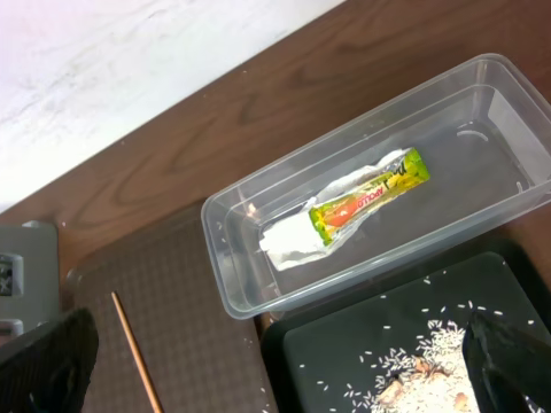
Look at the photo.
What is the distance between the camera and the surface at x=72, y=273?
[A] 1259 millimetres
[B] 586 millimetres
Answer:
[B] 586 millimetres
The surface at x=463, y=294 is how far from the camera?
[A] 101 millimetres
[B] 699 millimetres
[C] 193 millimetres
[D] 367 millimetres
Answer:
[D] 367 millimetres
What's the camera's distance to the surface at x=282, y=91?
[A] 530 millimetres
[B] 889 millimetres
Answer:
[A] 530 millimetres
